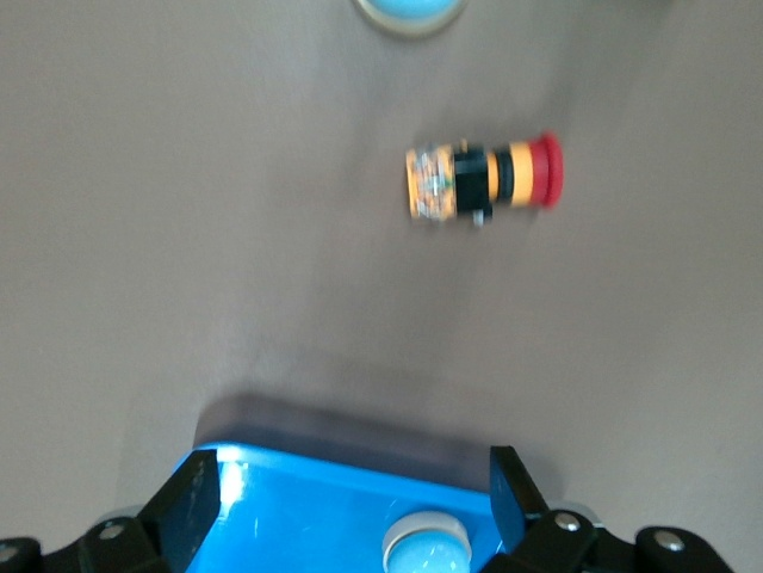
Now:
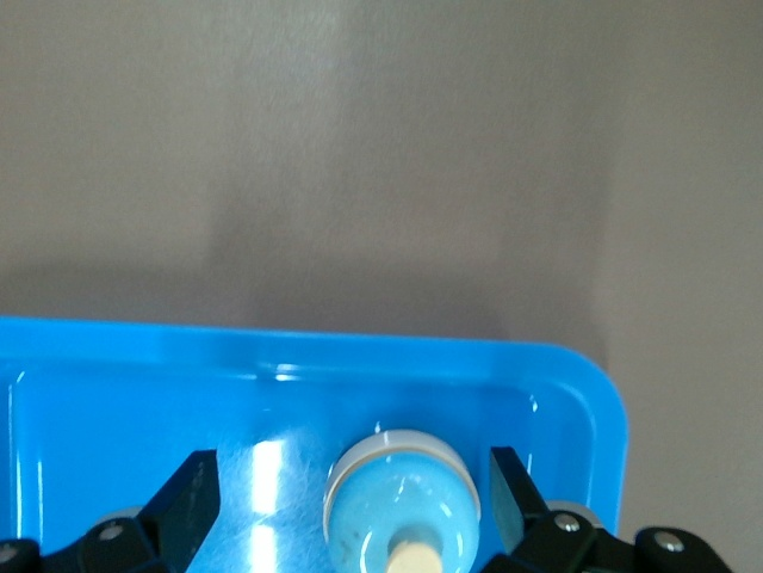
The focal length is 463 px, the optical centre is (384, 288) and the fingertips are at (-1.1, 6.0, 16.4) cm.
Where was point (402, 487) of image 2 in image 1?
[432, 551]
